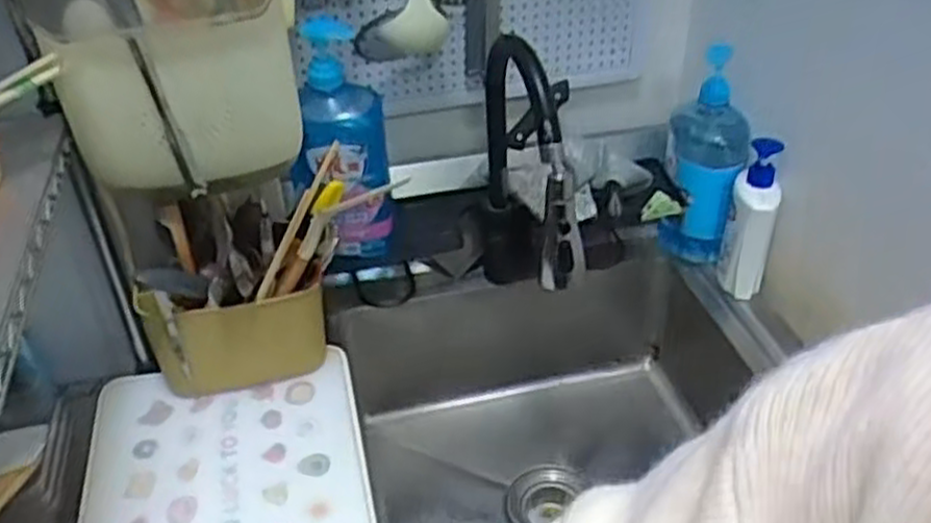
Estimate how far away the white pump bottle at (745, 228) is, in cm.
96.4
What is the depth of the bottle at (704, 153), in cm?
101.5
